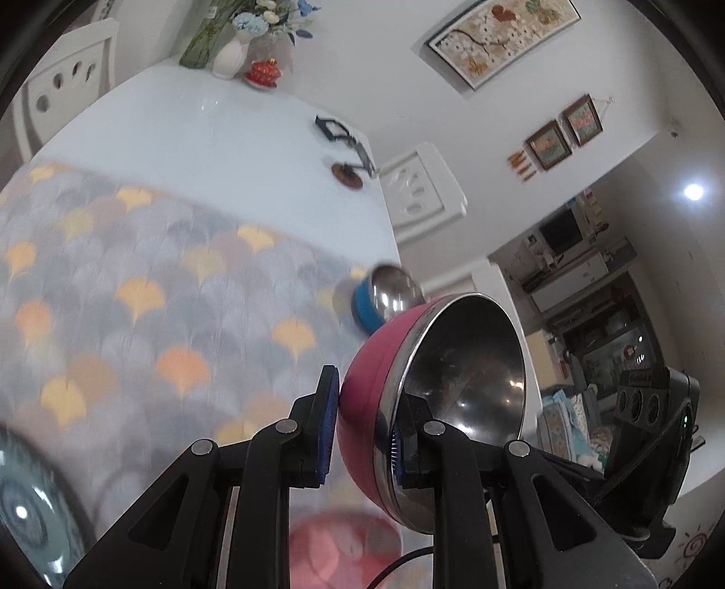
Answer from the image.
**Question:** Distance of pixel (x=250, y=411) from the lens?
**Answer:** Roughly 258 millimeters

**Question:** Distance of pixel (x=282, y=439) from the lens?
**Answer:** Roughly 72 millimeters

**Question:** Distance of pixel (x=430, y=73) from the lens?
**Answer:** Roughly 669 millimeters

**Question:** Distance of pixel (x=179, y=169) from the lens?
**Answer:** Roughly 333 millimeters

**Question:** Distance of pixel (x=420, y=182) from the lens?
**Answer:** Roughly 740 millimeters

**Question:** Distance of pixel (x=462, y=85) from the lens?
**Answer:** Roughly 703 millimeters

